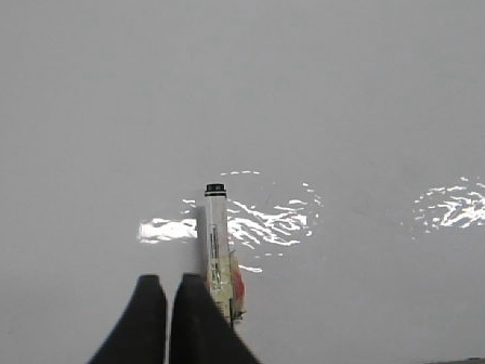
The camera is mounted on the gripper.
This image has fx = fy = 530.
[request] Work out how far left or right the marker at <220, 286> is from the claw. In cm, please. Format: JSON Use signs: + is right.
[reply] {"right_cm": 3.8}
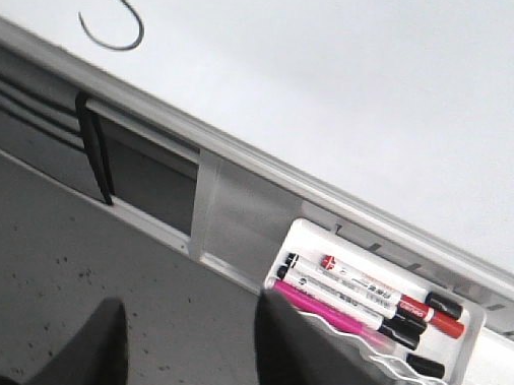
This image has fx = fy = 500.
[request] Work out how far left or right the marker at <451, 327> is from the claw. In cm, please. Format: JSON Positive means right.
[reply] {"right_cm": 24.8}
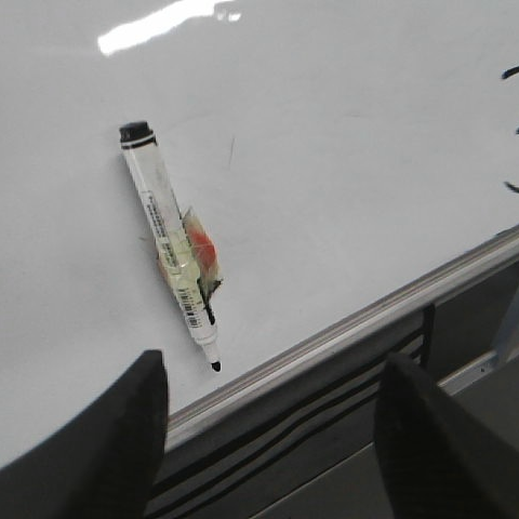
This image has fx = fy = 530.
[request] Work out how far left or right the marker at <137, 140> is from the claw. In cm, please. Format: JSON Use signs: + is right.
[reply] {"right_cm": -5.7}
